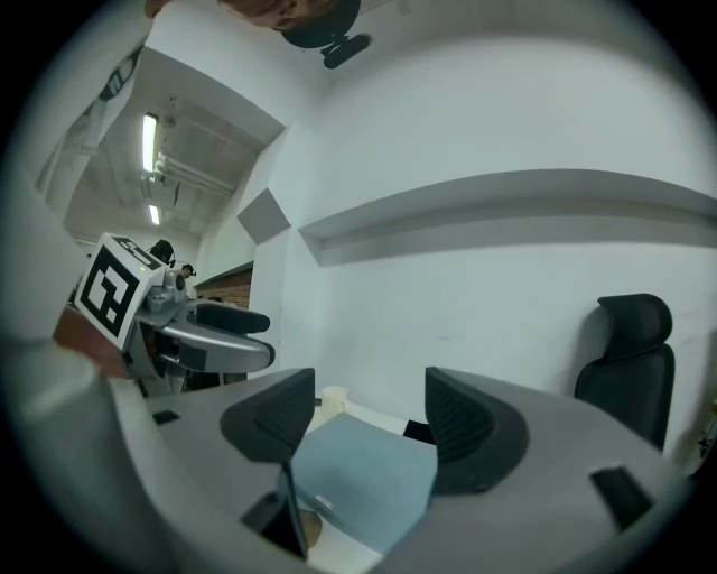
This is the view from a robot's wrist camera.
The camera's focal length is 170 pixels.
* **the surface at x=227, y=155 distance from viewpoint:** 178.3 cm
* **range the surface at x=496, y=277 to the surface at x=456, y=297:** 14.5 cm
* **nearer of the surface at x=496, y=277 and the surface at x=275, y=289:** the surface at x=496, y=277
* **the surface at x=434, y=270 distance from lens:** 55.8 cm
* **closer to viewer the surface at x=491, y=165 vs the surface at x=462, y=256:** the surface at x=491, y=165
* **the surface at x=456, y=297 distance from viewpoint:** 50.6 cm
